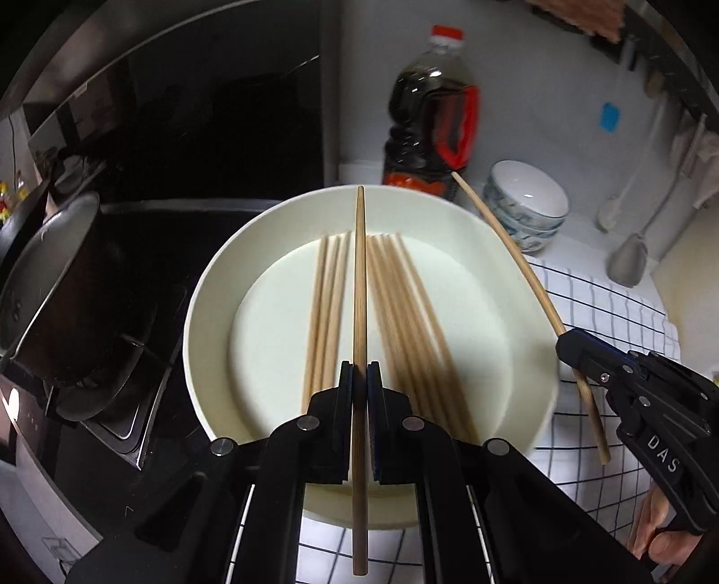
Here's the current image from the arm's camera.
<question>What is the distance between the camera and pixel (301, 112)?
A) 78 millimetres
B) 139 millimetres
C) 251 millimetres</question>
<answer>C</answer>
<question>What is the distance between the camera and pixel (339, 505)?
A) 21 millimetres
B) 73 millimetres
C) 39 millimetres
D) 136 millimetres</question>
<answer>D</answer>
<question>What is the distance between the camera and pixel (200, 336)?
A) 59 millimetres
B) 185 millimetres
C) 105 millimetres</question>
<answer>B</answer>
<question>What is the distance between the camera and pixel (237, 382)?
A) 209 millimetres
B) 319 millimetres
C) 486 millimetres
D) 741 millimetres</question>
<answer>A</answer>
